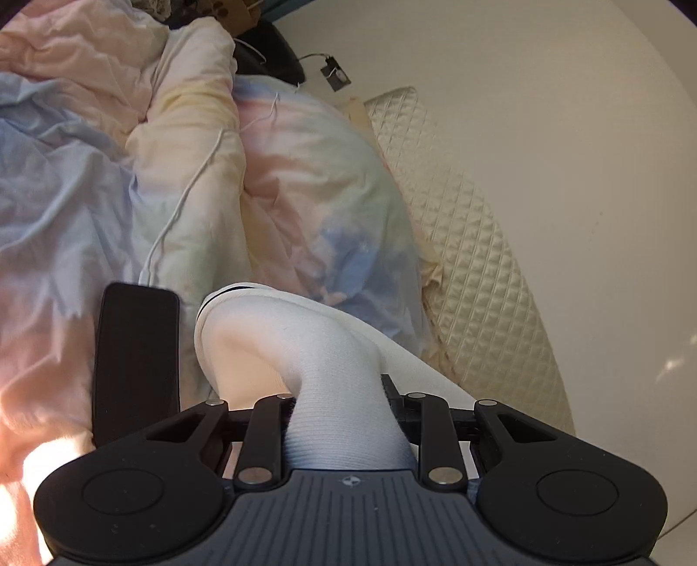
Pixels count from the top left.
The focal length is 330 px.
(1) Find which of the point at (x=312, y=68) and the rumpled pastel duvet at (x=109, y=153) lies farther from the camera.
A: the rumpled pastel duvet at (x=109, y=153)
B: the point at (x=312, y=68)
Solution: B: the point at (x=312, y=68)
(2) Out of the black phone at (x=137, y=362) and the point at (x=529, y=288), which one is the farther away?
A: the black phone at (x=137, y=362)
B: the point at (x=529, y=288)
Solution: B: the point at (x=529, y=288)
(3) Measured from the camera, is the point at (x=161, y=82) farther than the point at (x=223, y=282)?
A: No
B: Yes
Solution: B: Yes
(4) Give the depth of the point at (x=272, y=118) relative to the camera.
A: 31 inches
B: 22 inches
C: 15 inches
D: 45 inches
Solution: B: 22 inches
(5) Find out if the point at (x=466, y=204) is farther than 20 inches from the camera
A: Yes
B: No
Solution: A: Yes
